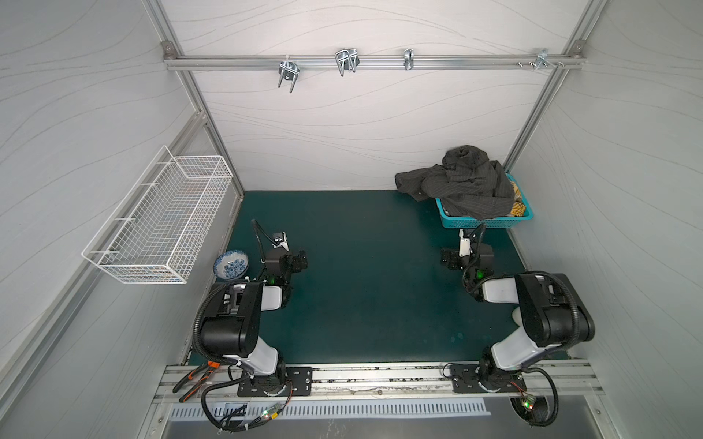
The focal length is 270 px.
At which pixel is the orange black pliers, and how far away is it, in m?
(196, 386), 0.723 m
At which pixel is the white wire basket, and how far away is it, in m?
(158, 232), 0.698 m
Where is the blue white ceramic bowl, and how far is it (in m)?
(231, 265), 0.980 m
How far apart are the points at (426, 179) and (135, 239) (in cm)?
99.8
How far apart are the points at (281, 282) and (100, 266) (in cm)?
38.4
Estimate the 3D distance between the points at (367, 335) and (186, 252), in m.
0.553
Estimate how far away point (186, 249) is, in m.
0.607
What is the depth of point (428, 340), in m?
0.827
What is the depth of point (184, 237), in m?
0.602
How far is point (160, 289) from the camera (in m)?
0.753
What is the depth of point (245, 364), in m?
0.533
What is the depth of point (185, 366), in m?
0.801
